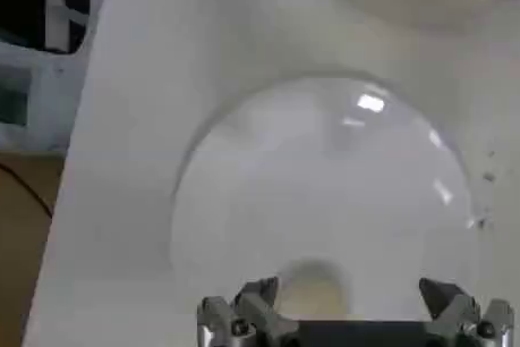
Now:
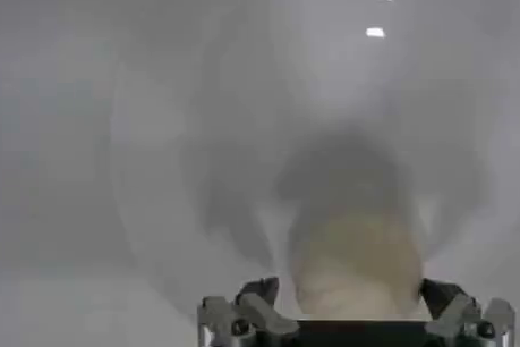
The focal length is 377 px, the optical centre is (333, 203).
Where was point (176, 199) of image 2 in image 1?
[196, 249]
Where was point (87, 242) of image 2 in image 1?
[127, 265]
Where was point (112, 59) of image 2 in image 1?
[172, 147]
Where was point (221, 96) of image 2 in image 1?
[240, 188]
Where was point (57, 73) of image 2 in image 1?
[133, 148]
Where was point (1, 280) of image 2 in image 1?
[60, 281]
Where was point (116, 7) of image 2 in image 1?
[182, 114]
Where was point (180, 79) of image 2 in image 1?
[217, 173]
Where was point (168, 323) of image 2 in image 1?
[169, 331]
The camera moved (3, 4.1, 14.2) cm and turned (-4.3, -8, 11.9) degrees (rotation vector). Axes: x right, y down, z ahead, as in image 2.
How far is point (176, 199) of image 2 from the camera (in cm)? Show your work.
In image 1: (196, 249)
Lens distortion: small
With the camera's turn undone = (196, 249) rotated by (4.3, 8, -11.9) degrees = (262, 240)
Disparity in x = 262 - 176 = 86 px
Pixels from centre = 262 - 333 = -71 px
Depth = (focal length * move right - pixels from centre * move ahead) / disparity = (377 * 3 - (-71) * 14.2) / 86 = (1131 - (-1008.2)) / 86 = 2139.2 / 86 = 24.9 cm
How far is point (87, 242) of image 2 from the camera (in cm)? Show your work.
In image 1: (127, 265)
Lens distortion: small
With the camera's turn undone = (127, 265) rotated by (4.3, 8, -11.9) degrees = (205, 266)
Disparity in x = 205 - 87 = 118 px
Pixels from centre = 205 - 333 = -128 px
Depth = (focal length * move right - pixels from centre * move ahead) / disparity = (377 * 3 - (-128) * 14.2) / 118 = (1131 - (-1817.6)) / 118 = 2948.6 / 118 = 25.0 cm
